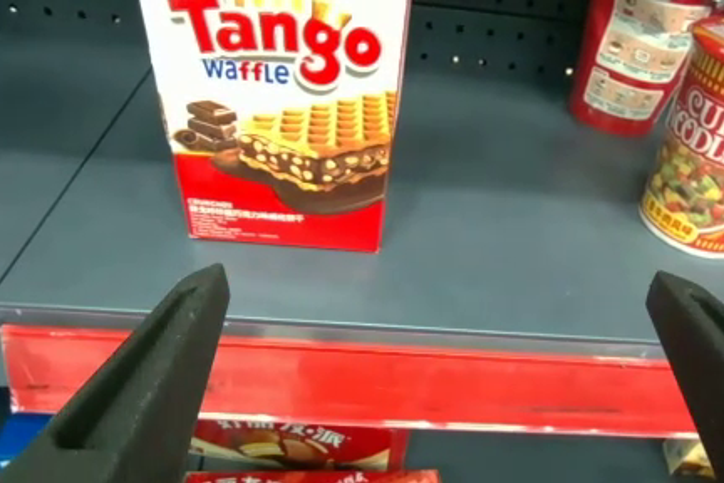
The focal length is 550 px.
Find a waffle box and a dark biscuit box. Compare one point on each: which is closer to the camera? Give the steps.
Waffle box: at (277, 69), depth ≈ 23.3 cm
Dark biscuit box: at (262, 443), depth ≈ 59.4 cm
Depths: 23.3 < 59.4
Answer: waffle box
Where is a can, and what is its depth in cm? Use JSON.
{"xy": [637, 39], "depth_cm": 38.6}
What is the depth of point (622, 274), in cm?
30.7
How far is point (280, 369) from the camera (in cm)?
25.5
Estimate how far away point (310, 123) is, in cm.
24.8
